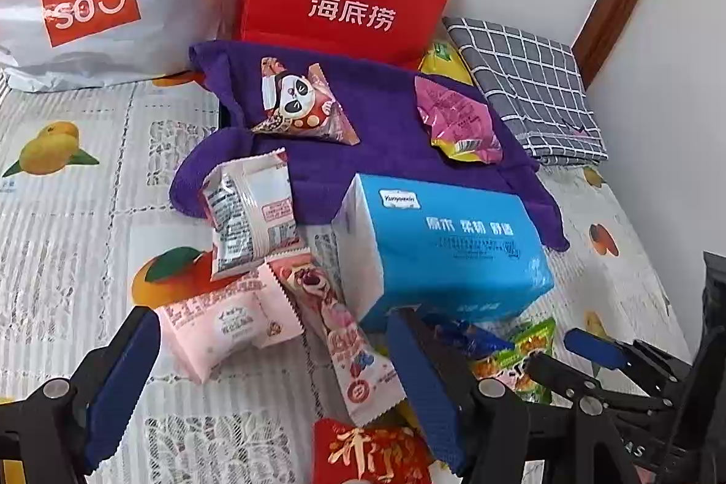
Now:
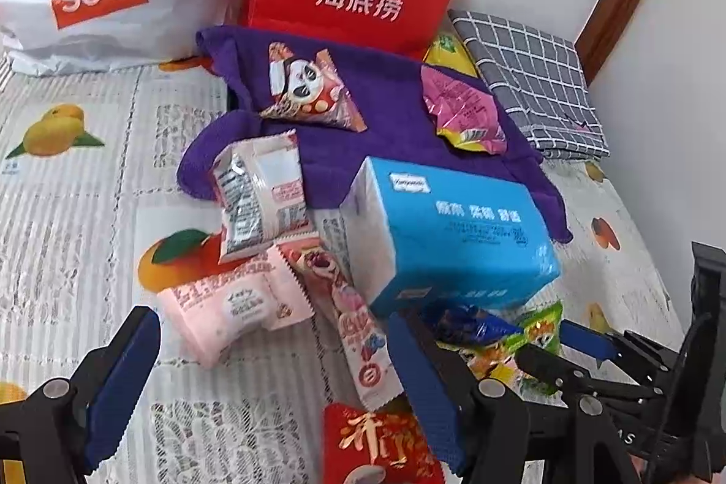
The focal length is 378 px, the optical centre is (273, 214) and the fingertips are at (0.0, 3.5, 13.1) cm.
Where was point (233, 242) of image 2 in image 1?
[223, 261]
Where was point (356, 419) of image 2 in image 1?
[344, 434]
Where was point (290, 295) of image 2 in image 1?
[279, 313]
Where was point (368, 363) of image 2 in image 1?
[357, 379]
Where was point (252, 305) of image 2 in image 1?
[242, 323]
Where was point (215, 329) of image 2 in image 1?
[207, 347]
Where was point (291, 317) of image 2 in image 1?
[281, 335]
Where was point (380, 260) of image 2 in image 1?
[370, 278]
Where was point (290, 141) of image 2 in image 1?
[279, 159]
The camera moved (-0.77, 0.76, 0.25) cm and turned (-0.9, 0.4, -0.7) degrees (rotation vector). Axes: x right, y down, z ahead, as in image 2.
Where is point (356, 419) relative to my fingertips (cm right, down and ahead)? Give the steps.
Match in image 1: (344, 434)
Lens distortion: large, but it mostly cancels out here
With the camera's turn undone = (344, 434) rotated by (0.9, -0.4, 0.7) degrees = (338, 427)
Shift in x = 338 − 356 = -18 px
Pixels from centre = 338 − 273 = 65 px
Depth = (focal length × move right − pixels from centre × move ahead) / shift = (378 × (-0.77) − 65 × 0.25) / (-18) = (-291.06 − 16.25) / (-18) = -307.31 / (-18) = 17.1 cm
Right of the camera ≈ 4.3 cm
Down from the camera ≈ 10.6 cm
From the fingertips = (right, down, depth) − fingertips = (4.3, 10.6, 17.1) − (0.0, 3.5, 13.1) = (4.3, 7.1, 4.0) cm
Is that point where the fingertips would close? no
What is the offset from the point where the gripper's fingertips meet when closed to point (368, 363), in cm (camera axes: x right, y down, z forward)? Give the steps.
Match in image 1: (357, 379)
Lens distortion: large, but it mostly cancels out here
With the camera's turn undone = (357, 379) rotated by (0.9, -0.4, 0.7) degrees = (352, 373)
Shift in x = 352 − 368 = -16 px
Pixels from centre = 352 − 273 = 79 px
Depth = (focal length × move right − pixels from centre × move ahead) / shift = (378 × (-0.77) − 79 × 0.25) / (-16) = (-291.06 − 19.75) / (-16) = -310.81 / (-16) = 19.4 cm
Right of the camera ≈ 5.3 cm
Down from the camera ≈ 8.3 cm
From the fingertips = (right, down, depth) − fingertips = (5.3, 8.3, 19.4) − (0.0, 3.5, 13.1) = (5.3, 4.8, 6.3) cm
Is that point where the fingertips would close? no
